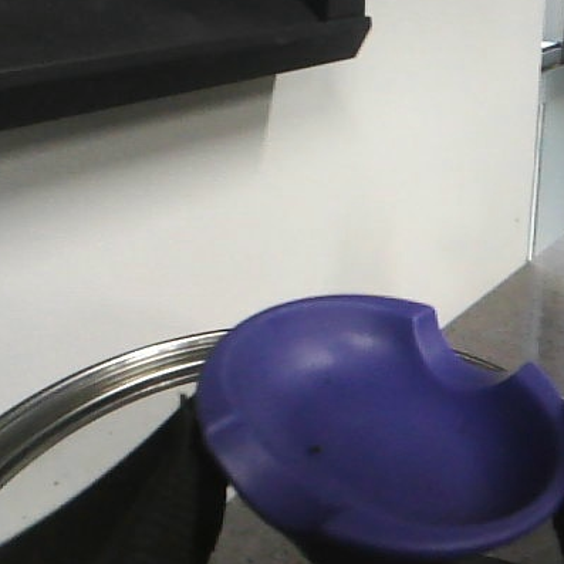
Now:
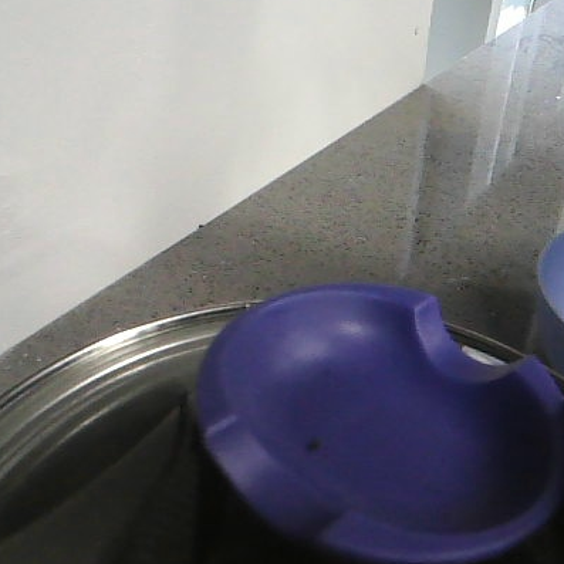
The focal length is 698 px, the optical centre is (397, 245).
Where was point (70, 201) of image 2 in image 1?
hidden
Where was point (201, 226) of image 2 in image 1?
hidden
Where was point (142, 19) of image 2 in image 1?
[286, 259]
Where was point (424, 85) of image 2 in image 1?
[529, 262]
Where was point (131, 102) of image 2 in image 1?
hidden
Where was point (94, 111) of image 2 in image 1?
hidden
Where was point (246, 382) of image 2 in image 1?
on the gripper
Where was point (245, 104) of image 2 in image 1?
hidden
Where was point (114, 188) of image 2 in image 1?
hidden
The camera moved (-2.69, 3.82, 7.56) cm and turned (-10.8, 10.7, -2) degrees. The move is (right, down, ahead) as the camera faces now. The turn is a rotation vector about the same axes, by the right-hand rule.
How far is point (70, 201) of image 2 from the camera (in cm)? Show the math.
Match in image 1: hidden, so can't triangulate
Estimated depth: about 38.2 cm
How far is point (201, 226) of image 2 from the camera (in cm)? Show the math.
Match in image 1: hidden, so can't triangulate
Estimated depth: about 49.6 cm
